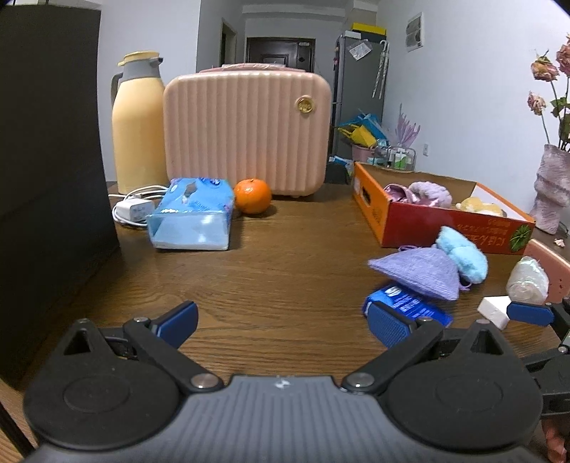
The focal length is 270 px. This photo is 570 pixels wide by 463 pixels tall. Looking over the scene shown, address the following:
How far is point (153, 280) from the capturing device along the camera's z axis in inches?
10.84

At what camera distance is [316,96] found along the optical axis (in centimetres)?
40.3

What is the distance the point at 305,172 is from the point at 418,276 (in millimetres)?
305

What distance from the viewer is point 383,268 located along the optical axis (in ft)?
0.794

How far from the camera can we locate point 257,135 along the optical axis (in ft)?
1.439

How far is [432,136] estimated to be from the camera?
1.609m

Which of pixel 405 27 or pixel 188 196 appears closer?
pixel 188 196

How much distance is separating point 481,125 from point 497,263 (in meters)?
1.175

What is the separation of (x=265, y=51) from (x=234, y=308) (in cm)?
488.3

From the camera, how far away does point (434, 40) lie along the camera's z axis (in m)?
1.318

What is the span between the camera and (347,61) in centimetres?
243.8

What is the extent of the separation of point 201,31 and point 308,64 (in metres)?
2.471

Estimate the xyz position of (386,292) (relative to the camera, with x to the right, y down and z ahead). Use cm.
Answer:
(9.7, 5.2, 23.5)

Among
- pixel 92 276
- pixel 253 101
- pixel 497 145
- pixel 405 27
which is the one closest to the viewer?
pixel 92 276

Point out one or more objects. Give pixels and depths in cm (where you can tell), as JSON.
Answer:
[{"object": "yellow thermos", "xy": [137, 125], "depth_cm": 43.5}, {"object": "white charger", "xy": [134, 210], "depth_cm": 36.9}, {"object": "pink ribbed case", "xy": [246, 132], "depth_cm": 43.4}, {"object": "vase", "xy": [552, 189]}, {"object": "pouch", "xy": [420, 272], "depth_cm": 21.9}, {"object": "blue tissue pack", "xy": [194, 219], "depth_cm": 31.3}]

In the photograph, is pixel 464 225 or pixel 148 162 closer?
pixel 464 225

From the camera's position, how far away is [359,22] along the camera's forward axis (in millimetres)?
2637

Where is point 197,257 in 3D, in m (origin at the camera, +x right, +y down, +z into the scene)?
(-0.109, 0.025, 0.323)
